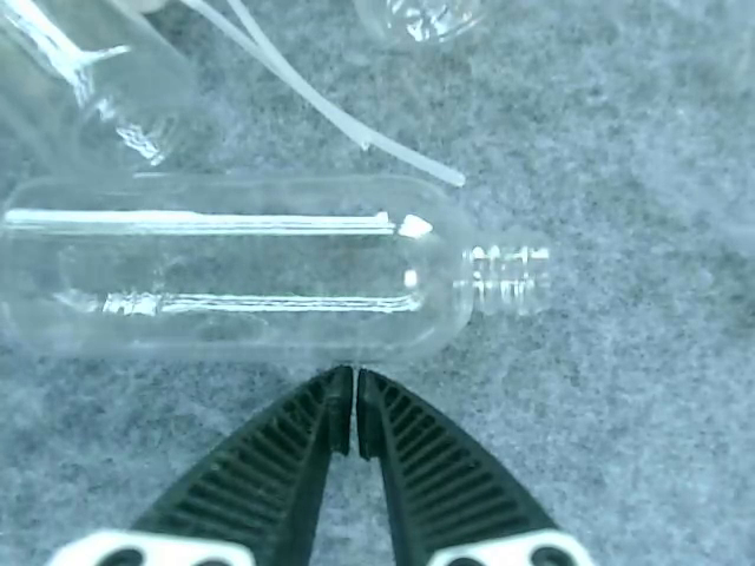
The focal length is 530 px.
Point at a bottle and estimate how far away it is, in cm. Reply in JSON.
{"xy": [145, 265], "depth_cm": 13.4}
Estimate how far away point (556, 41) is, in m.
0.14
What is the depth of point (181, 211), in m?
0.14
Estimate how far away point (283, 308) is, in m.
0.14
